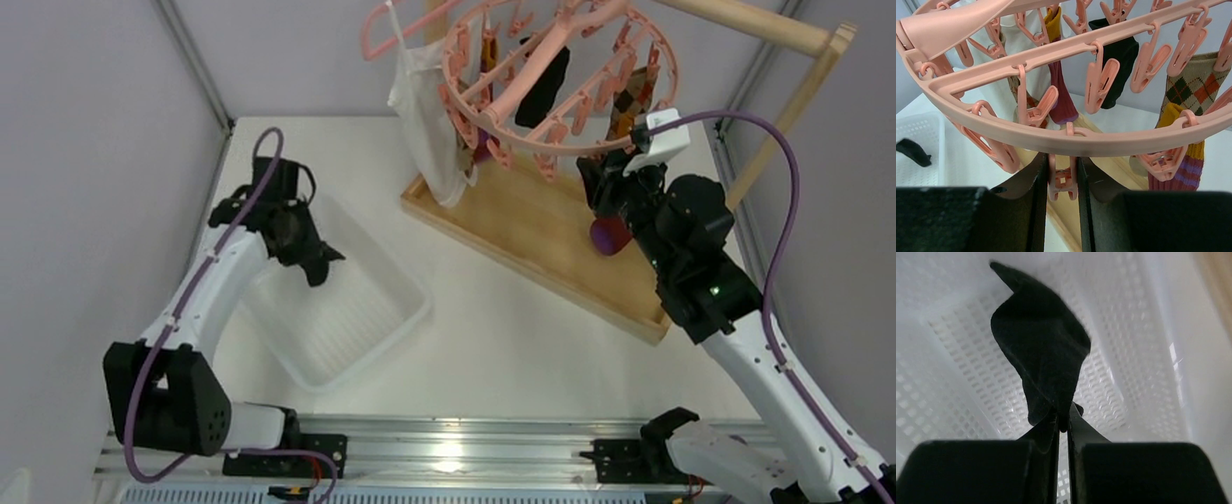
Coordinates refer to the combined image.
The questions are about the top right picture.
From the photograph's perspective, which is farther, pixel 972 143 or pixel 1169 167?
pixel 972 143

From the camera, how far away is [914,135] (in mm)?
589

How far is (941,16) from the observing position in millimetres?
159

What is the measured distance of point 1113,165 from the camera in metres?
0.565

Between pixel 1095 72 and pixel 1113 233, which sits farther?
pixel 1095 72

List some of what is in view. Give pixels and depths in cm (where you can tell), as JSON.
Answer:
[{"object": "maroon sock", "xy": [1063, 100]}, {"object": "hanger", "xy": [1053, 137]}, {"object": "argyle sock", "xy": [1192, 84], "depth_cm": 23.4}, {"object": "pink clip", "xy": [1063, 185], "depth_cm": 13.3}]

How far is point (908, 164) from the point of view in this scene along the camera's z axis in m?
0.585

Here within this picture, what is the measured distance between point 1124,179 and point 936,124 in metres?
0.533

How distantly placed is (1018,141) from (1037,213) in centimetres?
3.6

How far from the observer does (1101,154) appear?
10.5 centimetres

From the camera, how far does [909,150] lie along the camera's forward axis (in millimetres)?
539

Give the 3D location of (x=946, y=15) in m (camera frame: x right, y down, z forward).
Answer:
(-0.087, -0.078, 0.159)

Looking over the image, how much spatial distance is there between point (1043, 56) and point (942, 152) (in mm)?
466

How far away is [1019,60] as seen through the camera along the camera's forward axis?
0.134 metres

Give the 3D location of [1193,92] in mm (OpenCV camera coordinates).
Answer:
(145, -33, 237)

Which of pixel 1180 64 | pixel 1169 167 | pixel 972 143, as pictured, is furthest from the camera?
pixel 972 143

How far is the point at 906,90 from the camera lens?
81.9cm

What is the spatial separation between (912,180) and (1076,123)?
46.4 cm
